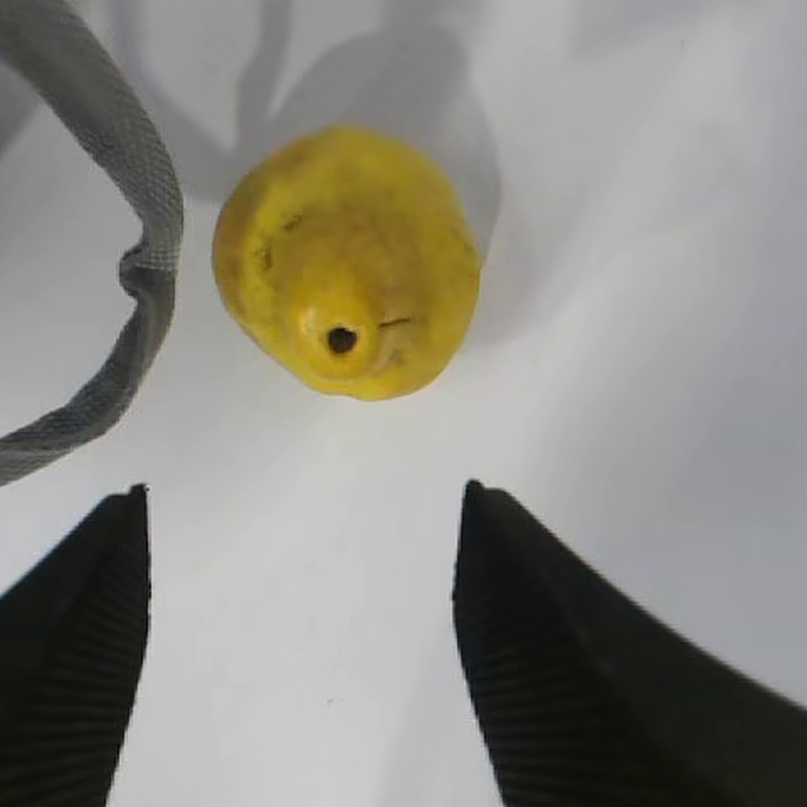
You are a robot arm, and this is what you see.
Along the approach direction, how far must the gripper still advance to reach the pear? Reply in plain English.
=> Only counting the approach direction, the pear is forward of the fingertip plane by 0.077 m.
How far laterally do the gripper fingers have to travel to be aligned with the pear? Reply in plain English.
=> Measured left/right from the fingertips, the pear sits 0.013 m to the right.
